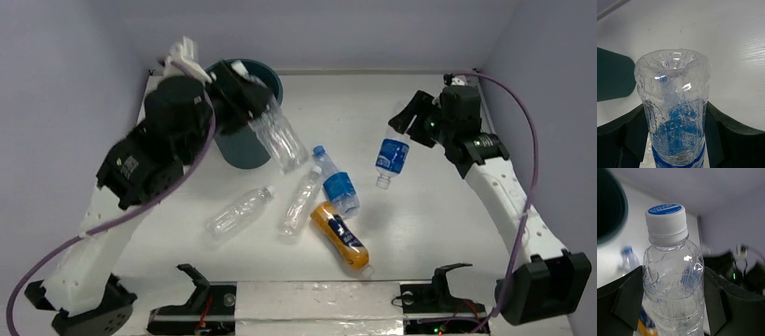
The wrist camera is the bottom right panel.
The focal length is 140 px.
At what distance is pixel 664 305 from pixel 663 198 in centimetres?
76.3

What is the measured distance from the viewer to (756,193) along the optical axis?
2.555 ft

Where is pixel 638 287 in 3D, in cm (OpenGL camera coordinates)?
(-3.8, -3.1, -12.0)

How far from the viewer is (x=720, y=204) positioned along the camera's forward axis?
3.039ft

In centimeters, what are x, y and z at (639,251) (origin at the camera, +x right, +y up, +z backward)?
(-18.5, 0.2, -60.2)

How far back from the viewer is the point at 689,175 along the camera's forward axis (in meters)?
0.668

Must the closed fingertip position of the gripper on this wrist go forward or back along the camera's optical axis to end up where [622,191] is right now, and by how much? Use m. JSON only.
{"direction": "forward", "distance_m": 0.185}

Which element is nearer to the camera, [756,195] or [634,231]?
[634,231]

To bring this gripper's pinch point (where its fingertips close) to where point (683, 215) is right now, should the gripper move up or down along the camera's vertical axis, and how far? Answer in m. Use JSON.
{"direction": "up", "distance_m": 0.047}

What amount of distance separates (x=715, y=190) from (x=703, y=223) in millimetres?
277

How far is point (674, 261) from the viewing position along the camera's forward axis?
0.119m

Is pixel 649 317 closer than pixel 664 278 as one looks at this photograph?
No

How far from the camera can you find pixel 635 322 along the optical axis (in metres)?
0.110

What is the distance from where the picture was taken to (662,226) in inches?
4.05

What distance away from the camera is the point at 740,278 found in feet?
1.402

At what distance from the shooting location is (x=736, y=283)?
424 mm

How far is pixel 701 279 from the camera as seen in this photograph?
13.1 centimetres

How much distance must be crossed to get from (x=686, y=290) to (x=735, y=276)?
35.5 cm

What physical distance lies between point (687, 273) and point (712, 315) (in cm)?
3.9

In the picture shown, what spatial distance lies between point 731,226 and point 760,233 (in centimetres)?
17.9

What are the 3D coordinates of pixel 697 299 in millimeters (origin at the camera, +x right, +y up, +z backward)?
(16, -46, -132)

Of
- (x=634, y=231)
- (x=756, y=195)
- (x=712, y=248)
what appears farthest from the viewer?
(x=712, y=248)

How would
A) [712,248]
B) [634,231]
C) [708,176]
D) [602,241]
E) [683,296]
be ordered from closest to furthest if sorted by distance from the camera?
[683,296] → [602,241] → [634,231] → [708,176] → [712,248]

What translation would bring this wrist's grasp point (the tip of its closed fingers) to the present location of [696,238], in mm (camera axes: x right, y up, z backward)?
(115, 111, -798)

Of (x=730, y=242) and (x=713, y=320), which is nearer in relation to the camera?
(x=713, y=320)

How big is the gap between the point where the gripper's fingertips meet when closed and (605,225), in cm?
31.9

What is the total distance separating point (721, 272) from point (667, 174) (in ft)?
1.718
